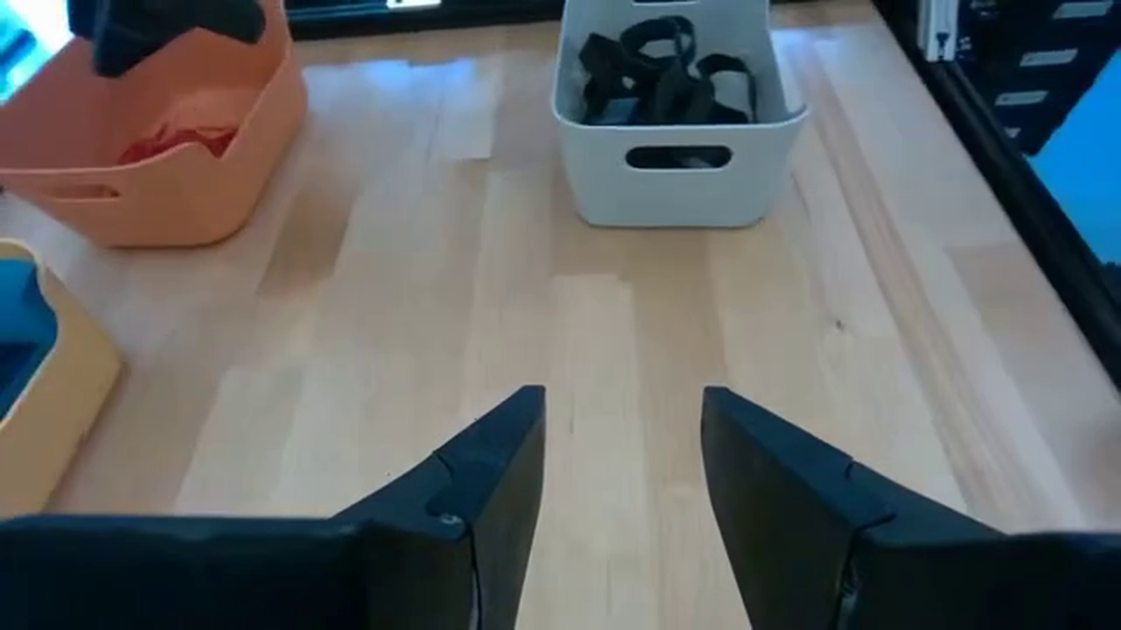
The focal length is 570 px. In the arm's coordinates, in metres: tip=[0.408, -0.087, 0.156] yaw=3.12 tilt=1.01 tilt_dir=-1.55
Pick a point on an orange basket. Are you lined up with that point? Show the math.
Orange basket: pixel (172, 200)
Spot straight below the gripper: (615, 601)
Offset right in the picture ≈ -0.259 m
Offset up in the picture ≈ 0.213 m
Picture right, in the arm's axes = (cos(yaw), sin(yaw)) = (cos(3.12), sin(3.12)) = (-1.000, 0.022)
Picture up, in the arm's axes = (-sin(yaw), cos(yaw)) = (-0.022, -1.000)
Move = offset right * picture right + offset up * picture up = -0.259 * (-1.000, 0.022) + 0.213 * (-0.022, -1.000) = (0.254, -0.219) m
Target = tip + move = (0.408, -0.087) + (0.254, -0.219) = (0.662, -0.306) m
Distance to move = sqrt(0.254^2 + (-0.219)^2) = 0.335 m
Lined up (within 0.02 m)? 0.335 >= 0.02, so no
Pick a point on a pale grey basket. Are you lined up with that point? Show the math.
Pale grey basket: pixel (627, 198)
Spot straight below the gripper: (615, 601)
Offset right in the picture ≈ 0.017 m
Offset up in the picture ≈ 0.212 m
Picture right, in the arm's axes = (cos(yaw), sin(yaw)) = (cos(3.12), sin(3.12)) = (-1.000, 0.022)
Picture up, in the arm's axes = (-sin(yaw), cos(yaw)) = (-0.022, -1.000)
Move = offset right * picture right + offset up * picture up = 0.017 * (-1.000, 0.022) + 0.212 * (-0.022, -1.000) = (-0.022, -0.212) m
Target = tip + move = (0.408, -0.087) + (-0.022, -0.212) = (0.386, -0.299) m
Distance to move = sqrt((-0.022)^2 + (-0.212)^2) = 0.213 m
Lined up (within 0.02 m)? 0.213 >= 0.02, so no
